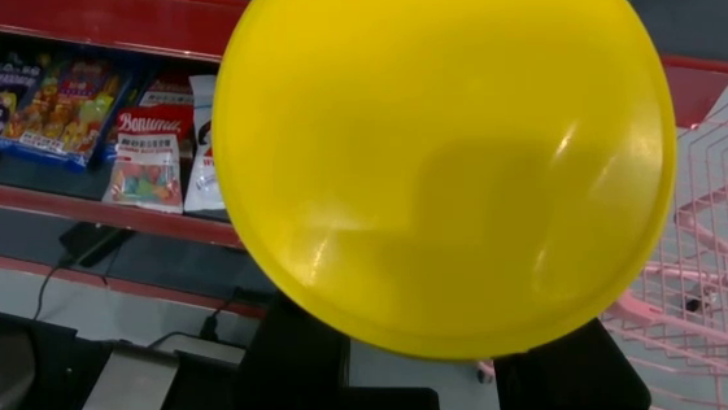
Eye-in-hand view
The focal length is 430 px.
- pixel [52, 87] depth: 72.9 centimeters
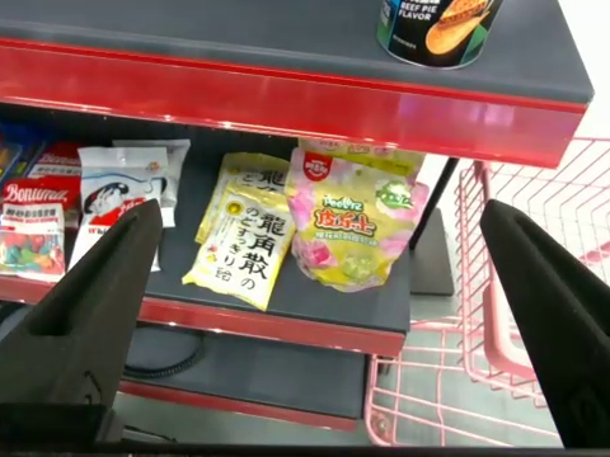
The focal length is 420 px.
- pixel [0, 202] depth: 66.1 centimeters
